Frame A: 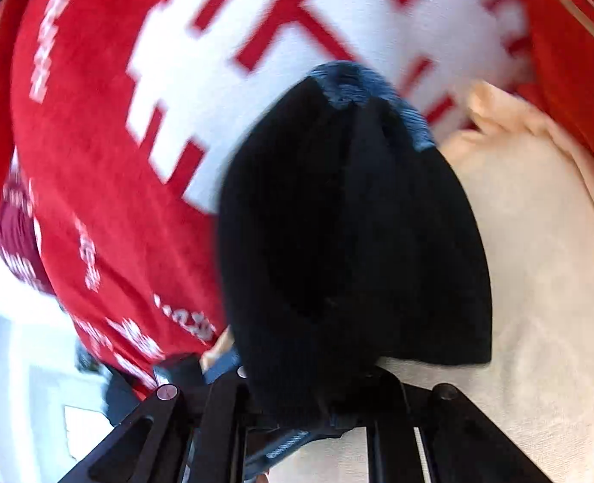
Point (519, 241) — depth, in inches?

About 5.2 inches from the camera.

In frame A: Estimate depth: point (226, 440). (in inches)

The camera is 1.9 inches from point (226, 440).

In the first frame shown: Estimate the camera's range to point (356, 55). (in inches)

Looks like 5.5 inches.

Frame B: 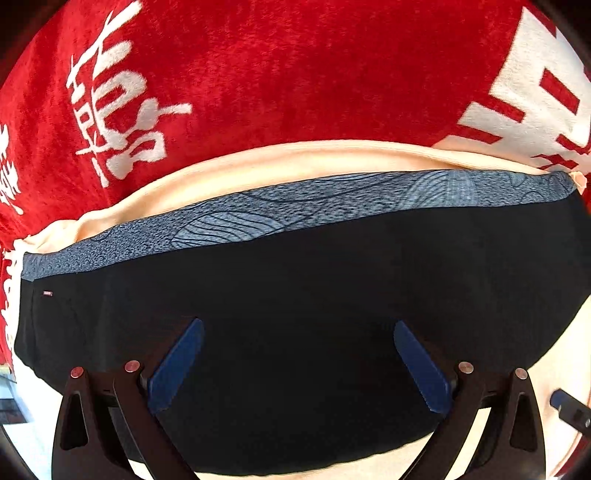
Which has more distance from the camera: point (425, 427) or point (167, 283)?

I think point (167, 283).

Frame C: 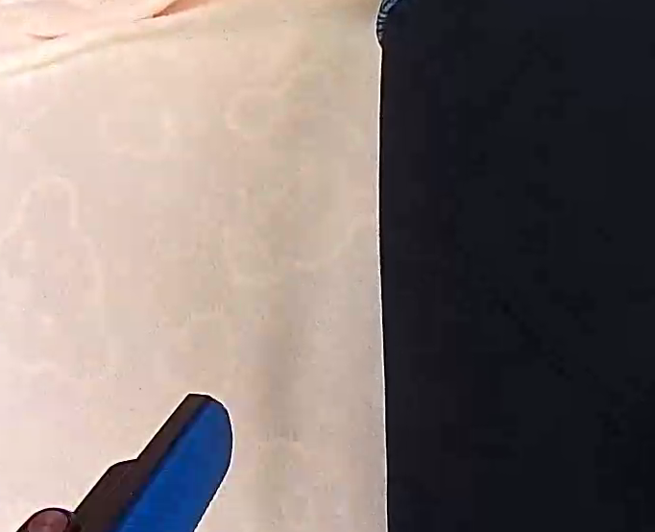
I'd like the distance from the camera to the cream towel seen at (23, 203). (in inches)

About 9.7 inches.

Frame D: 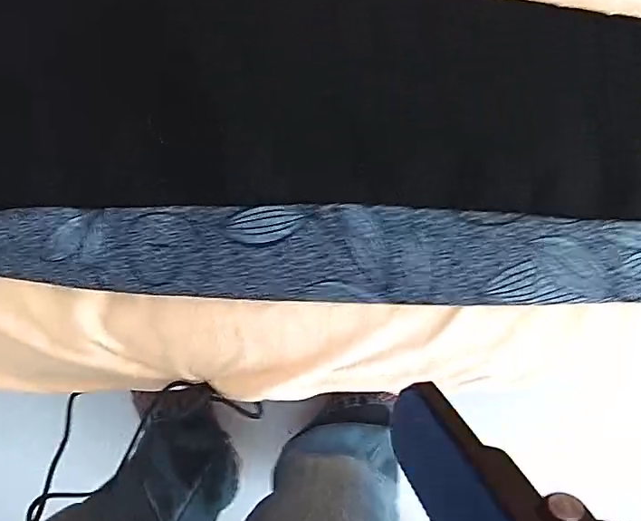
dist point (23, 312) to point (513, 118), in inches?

Around 13.7 inches, point to point.

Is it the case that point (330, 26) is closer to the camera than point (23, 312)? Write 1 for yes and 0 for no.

1

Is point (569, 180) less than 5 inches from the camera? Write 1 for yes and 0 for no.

0

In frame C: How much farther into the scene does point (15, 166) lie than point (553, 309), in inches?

Just about 4.3 inches.

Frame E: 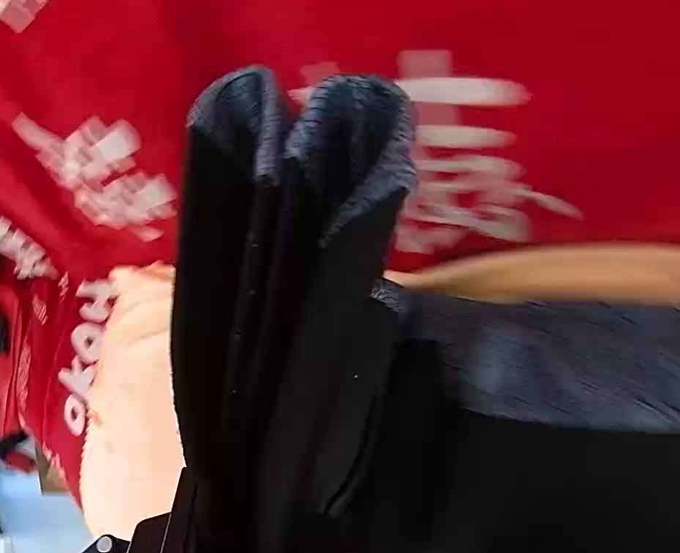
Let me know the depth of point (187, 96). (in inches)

The camera is 11.5 inches from point (187, 96).

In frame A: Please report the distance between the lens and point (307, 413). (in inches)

Depth: 2.7 inches.

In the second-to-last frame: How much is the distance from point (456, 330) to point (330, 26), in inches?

Roughly 7.6 inches in a straight line.

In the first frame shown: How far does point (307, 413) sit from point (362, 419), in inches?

I get 0.7 inches.

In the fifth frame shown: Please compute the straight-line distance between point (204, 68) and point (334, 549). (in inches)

About 11.0 inches, straight-line.

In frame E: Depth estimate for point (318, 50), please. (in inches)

Its depth is about 8.9 inches.

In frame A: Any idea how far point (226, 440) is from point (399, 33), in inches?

Around 8.6 inches, point to point.

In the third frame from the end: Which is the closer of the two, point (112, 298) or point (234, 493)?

Point (234, 493), by the look of it.

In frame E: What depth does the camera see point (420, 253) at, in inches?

I'd estimate 13.2 inches.

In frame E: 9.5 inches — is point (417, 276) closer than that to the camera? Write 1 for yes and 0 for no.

0

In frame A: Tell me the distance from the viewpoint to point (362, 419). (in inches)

I'd say 2.4 inches.

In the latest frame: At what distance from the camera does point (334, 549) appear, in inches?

Its depth is about 3.0 inches.

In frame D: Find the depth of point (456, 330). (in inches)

Somewhere near 13.3 inches.

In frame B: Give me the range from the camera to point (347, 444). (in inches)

The camera is 4.0 inches from point (347, 444).

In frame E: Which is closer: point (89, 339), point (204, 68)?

Going with point (204, 68).

